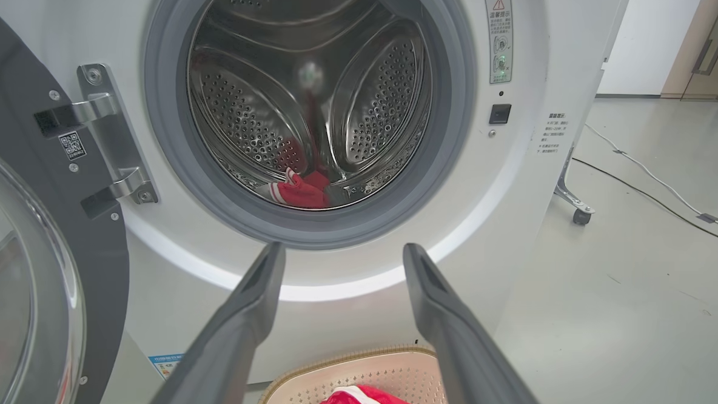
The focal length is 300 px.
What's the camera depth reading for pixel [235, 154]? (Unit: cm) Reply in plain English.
Pixel [235, 154] is at a depth of 34.0 cm.
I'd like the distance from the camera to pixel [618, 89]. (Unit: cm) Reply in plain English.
The estimated depth of pixel [618, 89] from the camera is 276.5 cm.
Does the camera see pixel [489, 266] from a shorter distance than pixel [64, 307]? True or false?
False
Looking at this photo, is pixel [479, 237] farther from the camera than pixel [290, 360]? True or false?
False
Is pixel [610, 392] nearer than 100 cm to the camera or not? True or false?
True
